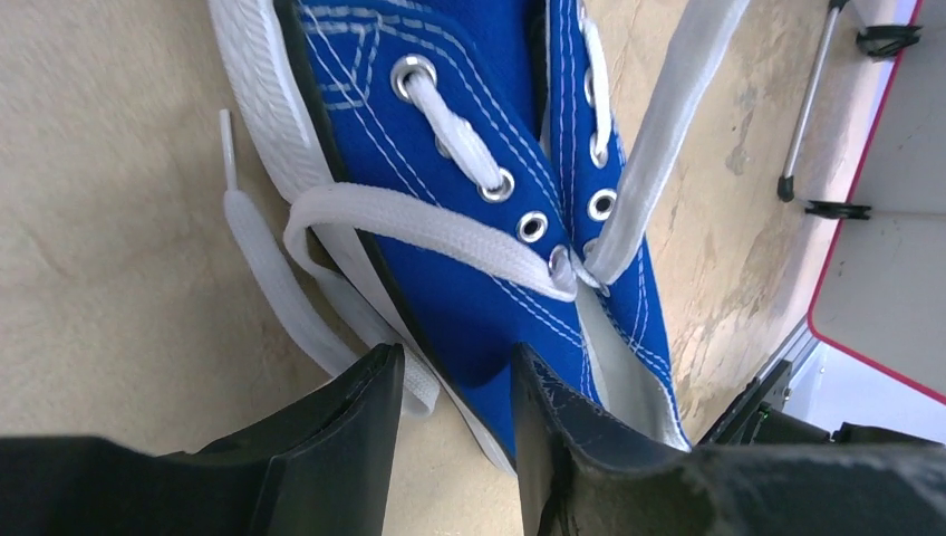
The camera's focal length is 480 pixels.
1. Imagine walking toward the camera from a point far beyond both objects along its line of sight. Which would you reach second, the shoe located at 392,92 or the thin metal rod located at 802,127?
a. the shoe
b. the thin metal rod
a. the shoe
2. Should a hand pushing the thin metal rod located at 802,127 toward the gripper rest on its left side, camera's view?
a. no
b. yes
a. no
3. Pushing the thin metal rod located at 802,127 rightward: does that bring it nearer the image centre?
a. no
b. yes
a. no
